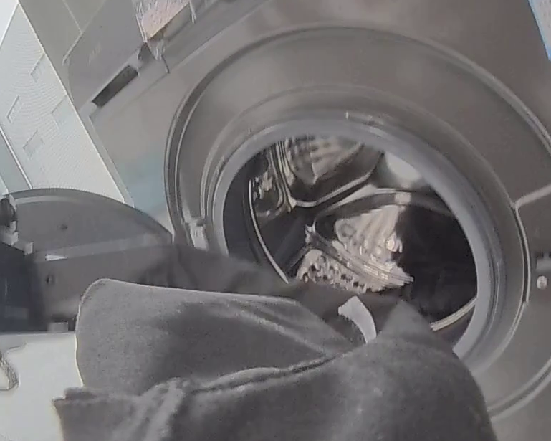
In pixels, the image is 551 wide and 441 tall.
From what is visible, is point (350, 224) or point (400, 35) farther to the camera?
point (350, 224)

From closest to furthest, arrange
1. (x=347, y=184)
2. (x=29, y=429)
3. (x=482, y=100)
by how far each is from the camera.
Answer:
(x=482, y=100) → (x=29, y=429) → (x=347, y=184)

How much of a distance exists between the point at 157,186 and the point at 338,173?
33.5 cm

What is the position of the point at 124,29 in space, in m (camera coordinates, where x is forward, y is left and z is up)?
(0.357, 0.154, 0.214)

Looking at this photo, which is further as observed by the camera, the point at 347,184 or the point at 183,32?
the point at 347,184

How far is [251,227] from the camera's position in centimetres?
50.9

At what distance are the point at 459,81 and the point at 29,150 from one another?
98.51 inches

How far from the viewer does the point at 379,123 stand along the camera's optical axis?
29.2 cm

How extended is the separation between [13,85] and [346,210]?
6.997 feet

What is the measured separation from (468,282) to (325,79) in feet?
1.250

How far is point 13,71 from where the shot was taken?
5.633 feet

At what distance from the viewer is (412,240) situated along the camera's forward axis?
0.659m

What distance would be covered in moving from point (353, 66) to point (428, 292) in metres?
0.406

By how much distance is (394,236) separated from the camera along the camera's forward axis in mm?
680

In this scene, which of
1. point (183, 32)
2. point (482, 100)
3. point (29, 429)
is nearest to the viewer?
point (482, 100)

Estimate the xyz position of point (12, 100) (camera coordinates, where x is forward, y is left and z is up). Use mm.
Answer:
(1866, 1594, 787)

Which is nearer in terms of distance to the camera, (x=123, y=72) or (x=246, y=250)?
(x=123, y=72)

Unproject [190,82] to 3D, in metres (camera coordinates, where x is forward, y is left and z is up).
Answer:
(0.360, 0.080, 0.141)

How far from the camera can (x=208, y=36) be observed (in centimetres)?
31.7

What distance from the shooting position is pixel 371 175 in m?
0.639

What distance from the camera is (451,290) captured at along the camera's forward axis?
1.762 feet

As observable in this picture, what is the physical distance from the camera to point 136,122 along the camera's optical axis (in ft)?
1.423

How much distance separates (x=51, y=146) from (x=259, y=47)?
6.764 feet
